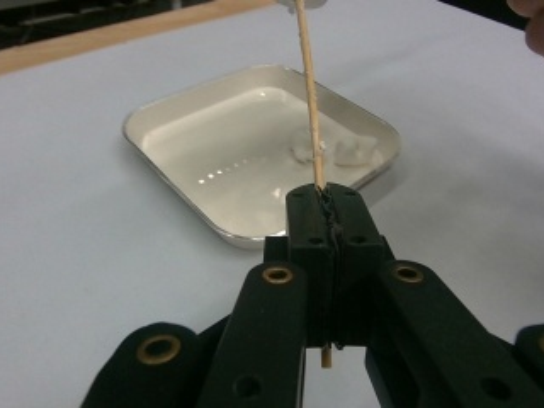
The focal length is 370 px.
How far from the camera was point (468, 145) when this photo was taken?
27.9 centimetres

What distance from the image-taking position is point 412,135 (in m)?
0.286

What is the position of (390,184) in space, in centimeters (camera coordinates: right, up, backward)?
(8.0, 1.3, -24.7)

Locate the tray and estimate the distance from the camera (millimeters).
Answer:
[181, 109], 283 millimeters

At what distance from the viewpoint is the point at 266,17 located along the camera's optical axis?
431mm

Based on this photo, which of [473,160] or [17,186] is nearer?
[17,186]

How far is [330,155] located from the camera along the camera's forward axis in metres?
0.261

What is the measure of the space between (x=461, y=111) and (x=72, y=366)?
0.329 metres

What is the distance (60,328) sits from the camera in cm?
17.4

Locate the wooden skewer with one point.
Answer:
(310, 94)

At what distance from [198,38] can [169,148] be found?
7.32 inches

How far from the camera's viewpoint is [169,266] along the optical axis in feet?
0.653

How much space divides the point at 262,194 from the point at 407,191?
0.317 feet

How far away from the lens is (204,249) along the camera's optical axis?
0.679 feet

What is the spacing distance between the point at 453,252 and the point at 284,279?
17.3cm

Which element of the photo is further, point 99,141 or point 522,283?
point 99,141

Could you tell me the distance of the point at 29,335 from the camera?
0.172m

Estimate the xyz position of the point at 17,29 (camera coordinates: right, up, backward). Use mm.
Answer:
(-1106, 760, -1640)

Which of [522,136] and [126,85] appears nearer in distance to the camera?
[522,136]
